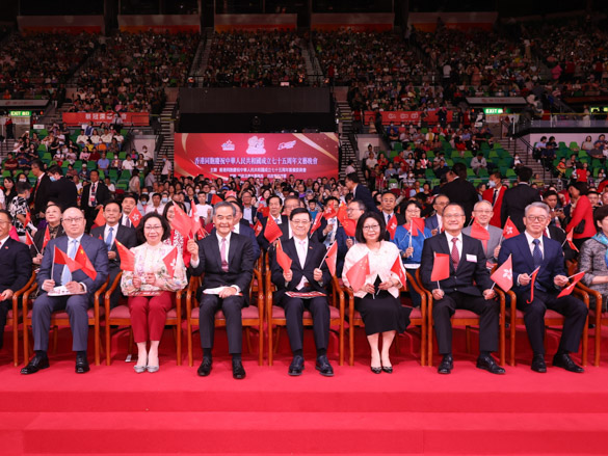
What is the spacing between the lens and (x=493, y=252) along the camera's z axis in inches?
187

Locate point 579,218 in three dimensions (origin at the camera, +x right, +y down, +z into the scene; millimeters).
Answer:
(2670, -91, 5521)

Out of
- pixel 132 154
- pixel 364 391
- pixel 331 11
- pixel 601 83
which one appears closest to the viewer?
pixel 364 391

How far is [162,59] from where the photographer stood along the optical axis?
66.5 ft

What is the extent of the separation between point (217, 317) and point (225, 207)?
0.80 m

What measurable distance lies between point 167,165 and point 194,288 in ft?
33.3

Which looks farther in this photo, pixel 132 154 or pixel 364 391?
pixel 132 154

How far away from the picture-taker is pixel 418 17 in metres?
24.3

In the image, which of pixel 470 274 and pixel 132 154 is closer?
pixel 470 274

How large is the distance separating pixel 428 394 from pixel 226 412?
1.20 m

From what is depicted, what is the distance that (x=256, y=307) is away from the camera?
385 cm

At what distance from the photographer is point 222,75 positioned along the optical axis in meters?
16.3

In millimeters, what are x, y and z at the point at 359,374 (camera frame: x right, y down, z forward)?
(354, 953, 3588)

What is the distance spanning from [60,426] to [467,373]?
98.7 inches

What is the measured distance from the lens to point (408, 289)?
4.28 meters

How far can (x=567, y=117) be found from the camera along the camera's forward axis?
1460 cm

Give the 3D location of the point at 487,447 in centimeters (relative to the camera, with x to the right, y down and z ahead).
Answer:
(100, 119, 305)

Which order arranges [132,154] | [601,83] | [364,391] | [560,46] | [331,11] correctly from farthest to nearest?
[331,11] > [560,46] > [601,83] > [132,154] > [364,391]

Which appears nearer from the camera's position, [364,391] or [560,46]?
[364,391]

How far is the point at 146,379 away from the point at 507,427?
7.01 feet

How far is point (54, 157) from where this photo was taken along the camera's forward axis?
12.7 metres

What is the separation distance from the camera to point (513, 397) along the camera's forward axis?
3319 mm

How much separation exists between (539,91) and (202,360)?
53.5ft
